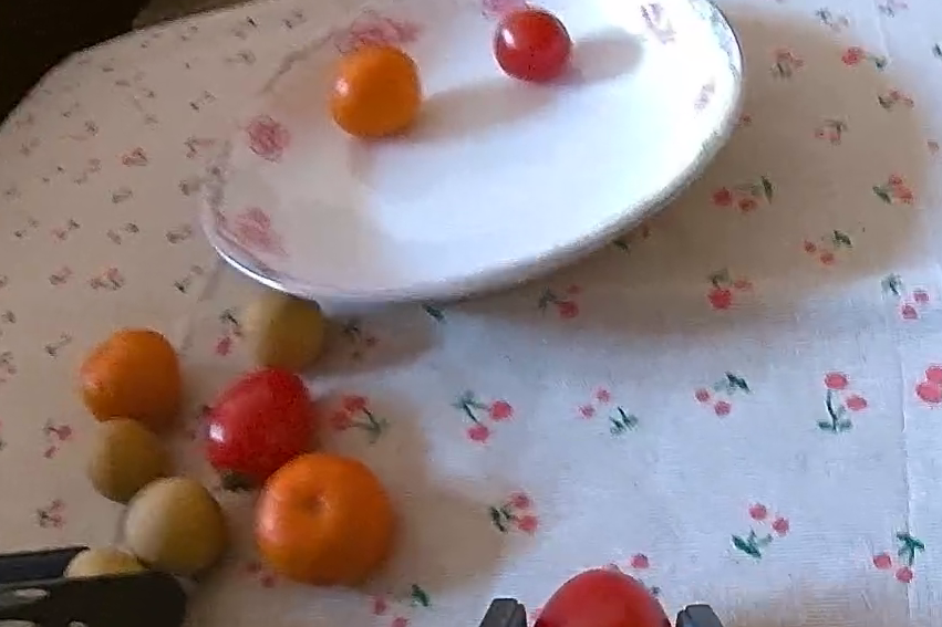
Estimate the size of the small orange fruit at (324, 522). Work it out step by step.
Real size ≈ 3.2 cm
Opposite edges: (324, 453), (324, 584)
Size in the image = 584 - 453 = 131 px
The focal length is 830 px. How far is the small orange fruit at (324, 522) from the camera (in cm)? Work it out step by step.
Distance from the camera = focal length · real size / size in the image = 830 · 3.2 / 131 = 20.3 cm
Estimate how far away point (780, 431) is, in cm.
20.9
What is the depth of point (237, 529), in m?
0.218
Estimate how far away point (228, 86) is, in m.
0.353
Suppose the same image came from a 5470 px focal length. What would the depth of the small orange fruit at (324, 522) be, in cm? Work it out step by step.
Distance from the camera = focal length · real size / size in the image = 5470 · 3.2 / 131 = 133.6 cm
